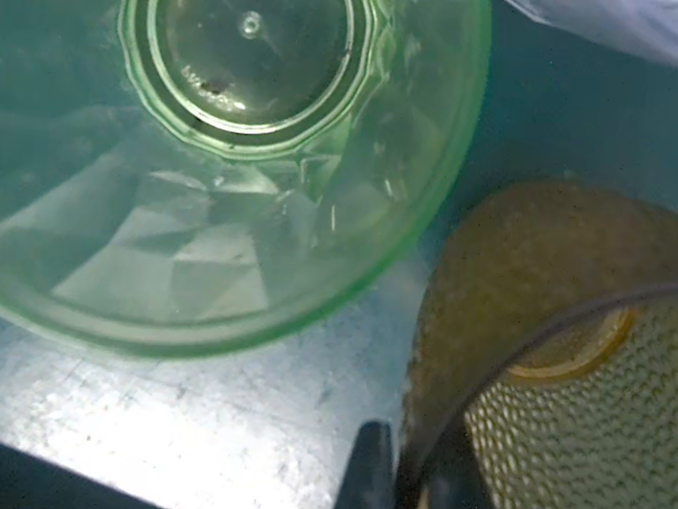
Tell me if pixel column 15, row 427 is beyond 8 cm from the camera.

yes

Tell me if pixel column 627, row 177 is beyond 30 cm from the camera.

no

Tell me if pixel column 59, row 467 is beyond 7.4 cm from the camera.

yes

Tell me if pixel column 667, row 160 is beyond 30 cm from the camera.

no

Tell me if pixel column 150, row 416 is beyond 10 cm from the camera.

yes

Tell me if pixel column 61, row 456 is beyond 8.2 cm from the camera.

yes

